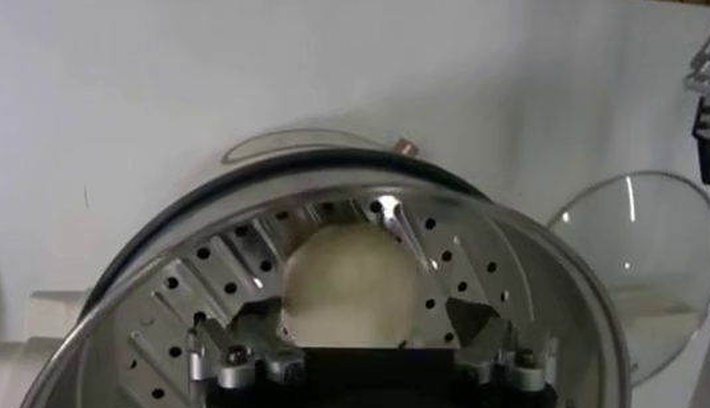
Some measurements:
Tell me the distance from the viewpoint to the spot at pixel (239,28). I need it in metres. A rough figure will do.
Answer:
0.34 metres
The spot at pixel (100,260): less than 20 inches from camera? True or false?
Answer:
True
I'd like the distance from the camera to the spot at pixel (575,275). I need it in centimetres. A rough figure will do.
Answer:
21 centimetres
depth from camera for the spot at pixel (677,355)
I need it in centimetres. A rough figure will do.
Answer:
56 centimetres
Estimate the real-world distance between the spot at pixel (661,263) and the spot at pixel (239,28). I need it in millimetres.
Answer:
523 millimetres
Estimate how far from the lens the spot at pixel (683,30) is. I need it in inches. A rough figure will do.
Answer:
17 inches
